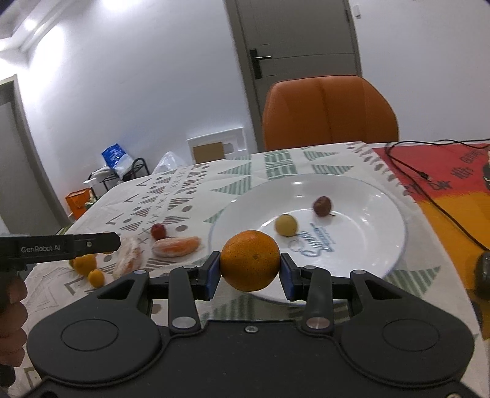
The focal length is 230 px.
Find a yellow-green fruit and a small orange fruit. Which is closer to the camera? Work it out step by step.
Yellow-green fruit: at (286, 224), depth: about 25.4 cm
Small orange fruit: at (249, 260), depth: about 11.7 cm
Comparison: 11.7 < 25.4
Closer: small orange fruit
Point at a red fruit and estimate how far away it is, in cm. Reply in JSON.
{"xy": [159, 232], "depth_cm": 30.9}
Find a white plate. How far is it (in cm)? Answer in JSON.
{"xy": [364, 234], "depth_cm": 23.0}
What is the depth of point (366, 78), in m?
1.323
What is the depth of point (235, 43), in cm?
133.8
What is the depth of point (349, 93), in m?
0.678
